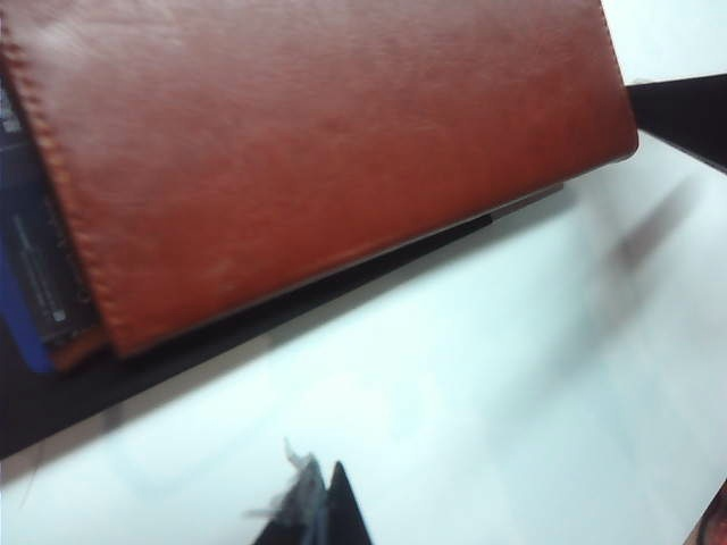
Operator: I'm wondering how far the spot at pixel x=170, y=214 is from the spot at pixel x=157, y=36. (in cm) Format: JSON
Robot: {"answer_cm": 4.2}
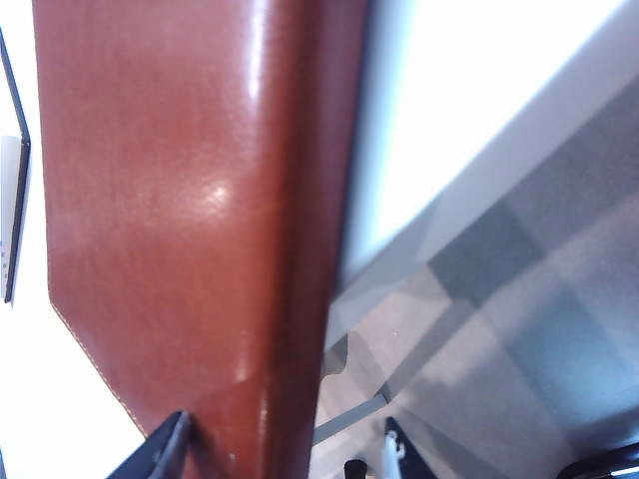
Operator: I'm wondering how far the spot at pixel x=513, y=304 is from the spot at pixel x=365, y=24. (in cm) Format: JSON
Robot: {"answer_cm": 84.4}
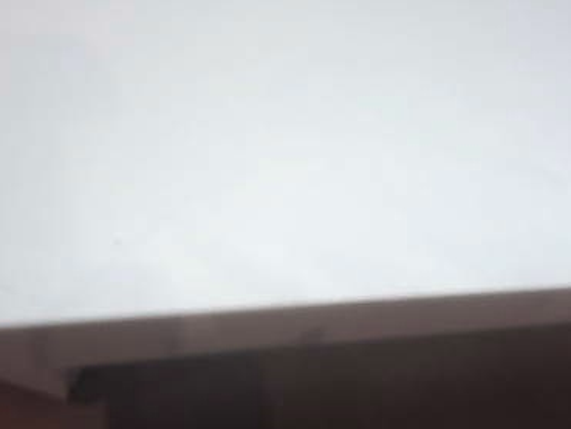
Operator: I'm wondering how far the spot at pixel x=119, y=288 is from the spot at pixel x=285, y=327. (in cm) Format: JSON
Robot: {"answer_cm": 4.9}
